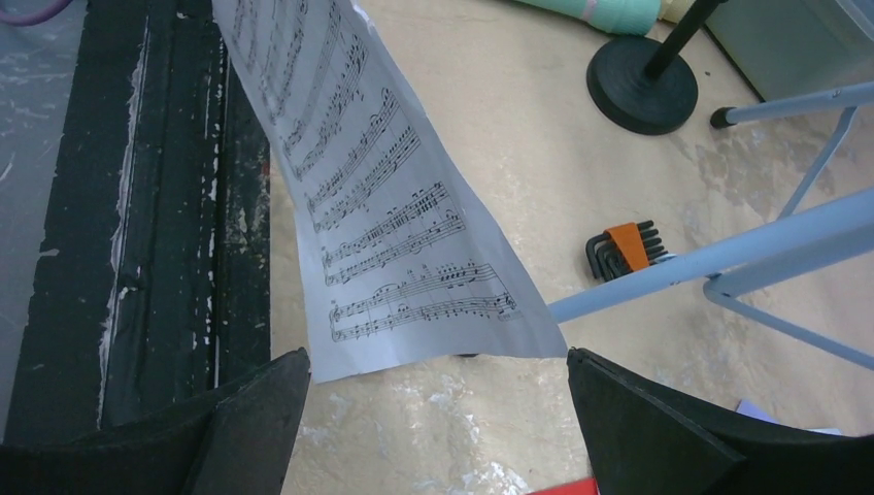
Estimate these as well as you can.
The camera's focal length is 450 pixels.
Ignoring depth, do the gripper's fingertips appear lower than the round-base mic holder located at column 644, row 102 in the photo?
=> Yes
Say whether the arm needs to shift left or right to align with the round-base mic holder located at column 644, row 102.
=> Right
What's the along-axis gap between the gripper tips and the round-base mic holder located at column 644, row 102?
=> 0.314 m
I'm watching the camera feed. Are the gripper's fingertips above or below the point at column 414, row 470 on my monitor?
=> Above
